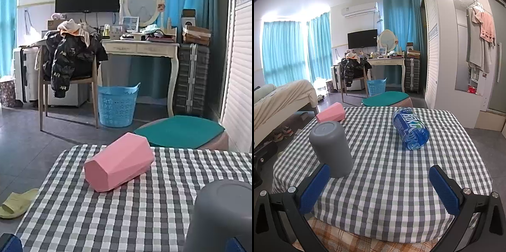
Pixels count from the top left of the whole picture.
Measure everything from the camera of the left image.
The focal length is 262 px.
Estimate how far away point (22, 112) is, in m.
2.48
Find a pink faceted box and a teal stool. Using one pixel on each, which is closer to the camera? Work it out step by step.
Pink faceted box: at (118, 163), depth ≈ 36.2 cm
Teal stool: at (180, 131), depth ≈ 74.8 cm
Comparison: 36.2 < 74.8
Closer: pink faceted box
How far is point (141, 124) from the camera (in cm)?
222.5
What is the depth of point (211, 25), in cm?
225.2
